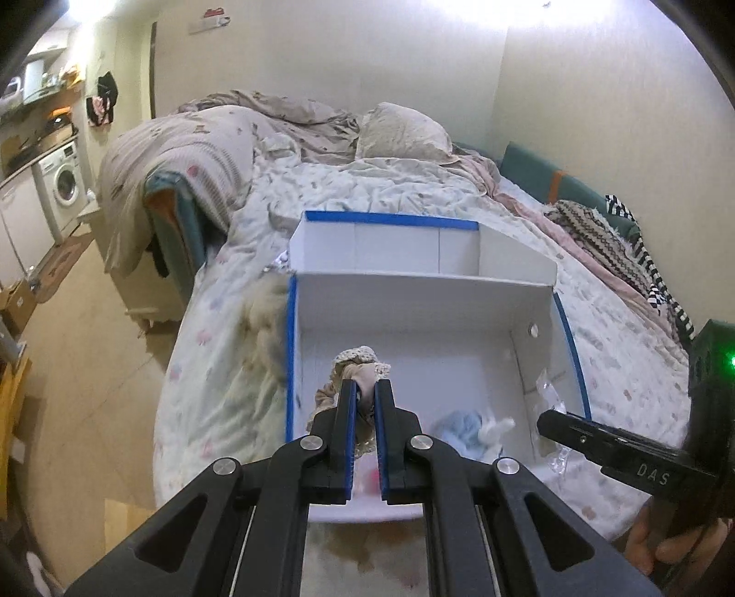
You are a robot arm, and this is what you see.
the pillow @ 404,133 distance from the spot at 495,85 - 1.077 m
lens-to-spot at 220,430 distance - 0.298 m
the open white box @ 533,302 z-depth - 0.348 m
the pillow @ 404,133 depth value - 1.017 m
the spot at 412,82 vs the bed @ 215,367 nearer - the bed @ 215,367
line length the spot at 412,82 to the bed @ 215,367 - 1.769 m
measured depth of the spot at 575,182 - 0.936 m
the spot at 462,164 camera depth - 1.030 m
